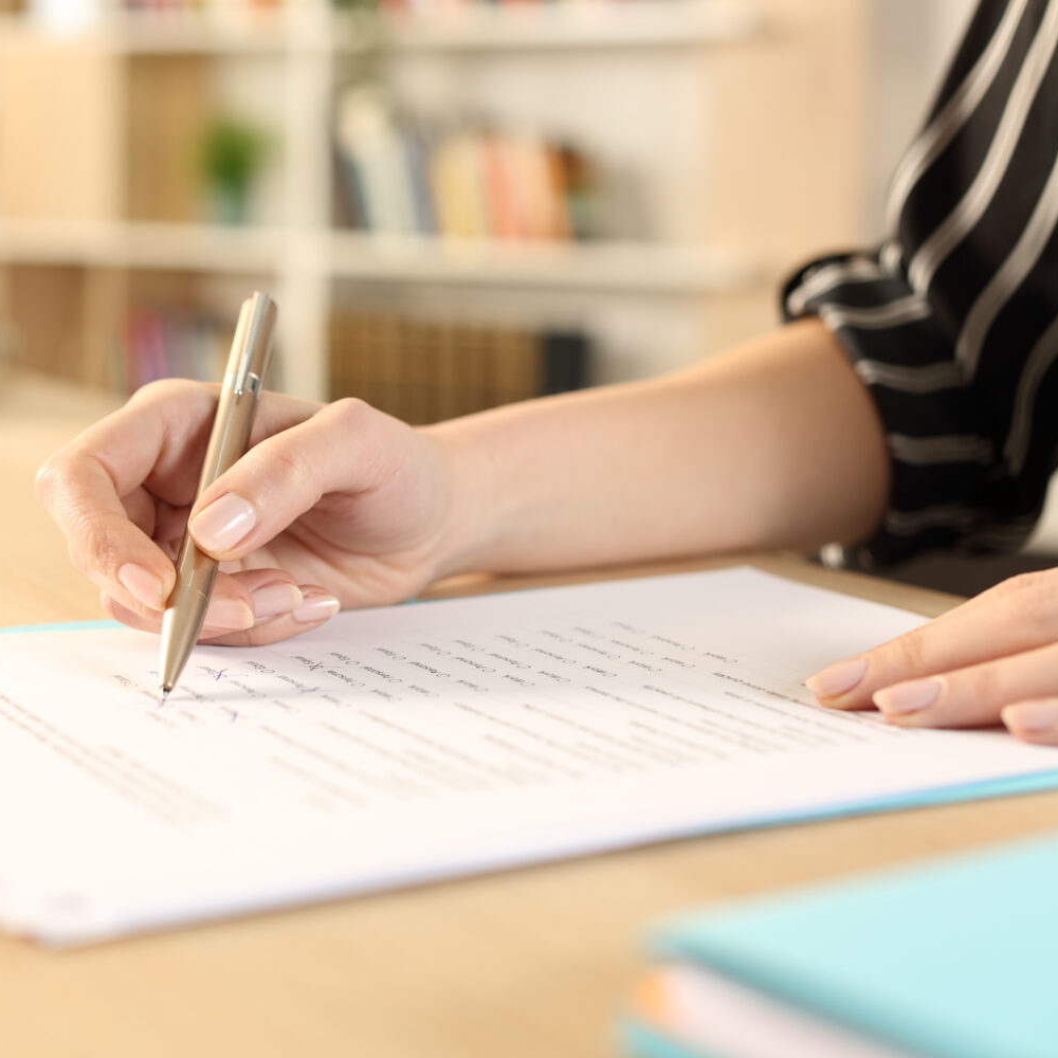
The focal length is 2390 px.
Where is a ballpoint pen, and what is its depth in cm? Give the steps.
Pixel: (213, 467)
Opposite edges: (162, 698), (260, 292)
Apparent span = √((260 − 162)² + (698 − 292)²) = 418 px
Actual span ≈ 12.5 cm
Depth = focal length × actual span / apparent span = 2390 × 12.5 / 418 = 71.5 cm
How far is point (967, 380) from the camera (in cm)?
87.9
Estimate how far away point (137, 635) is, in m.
0.702
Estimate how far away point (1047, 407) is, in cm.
88.4
